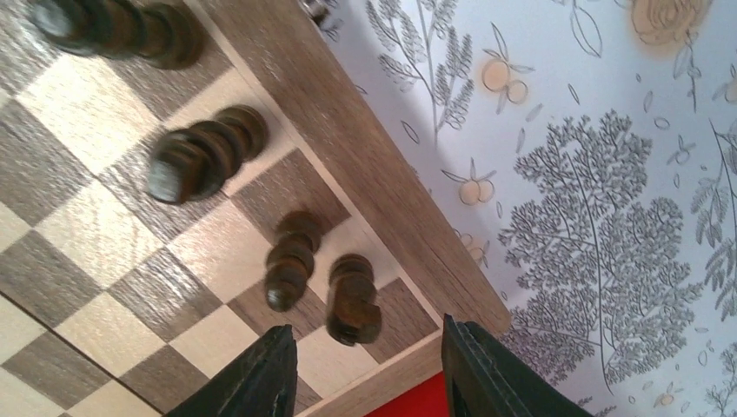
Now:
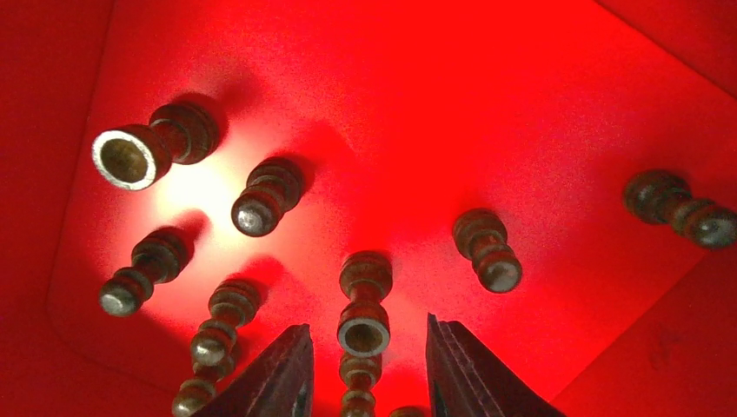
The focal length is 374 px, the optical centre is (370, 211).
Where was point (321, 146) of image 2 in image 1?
out of view
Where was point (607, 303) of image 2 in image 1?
out of view
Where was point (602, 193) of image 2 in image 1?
out of view
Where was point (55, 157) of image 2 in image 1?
out of view
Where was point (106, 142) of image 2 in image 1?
out of view
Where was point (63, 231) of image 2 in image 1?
out of view
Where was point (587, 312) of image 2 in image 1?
out of view
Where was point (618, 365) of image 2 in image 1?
out of view
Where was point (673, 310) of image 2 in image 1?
out of view
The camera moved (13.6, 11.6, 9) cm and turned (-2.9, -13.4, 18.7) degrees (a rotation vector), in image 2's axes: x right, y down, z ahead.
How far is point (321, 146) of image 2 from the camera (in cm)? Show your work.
In image 1: out of view, so can't triangulate
Depth ≈ 10.7 cm
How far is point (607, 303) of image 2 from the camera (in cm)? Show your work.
In image 1: out of view, so can't triangulate
Depth ≈ 12.5 cm
